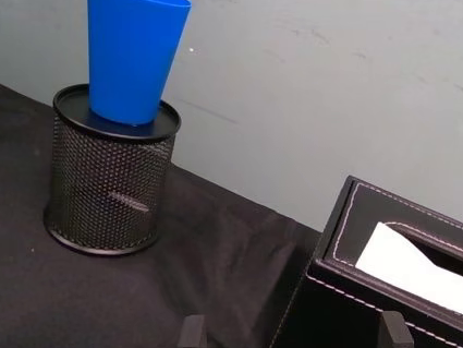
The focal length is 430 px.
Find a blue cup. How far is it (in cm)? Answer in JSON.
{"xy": [136, 20], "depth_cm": 24.3}
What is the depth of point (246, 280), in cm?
33.0
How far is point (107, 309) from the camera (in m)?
0.27
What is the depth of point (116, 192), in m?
0.28
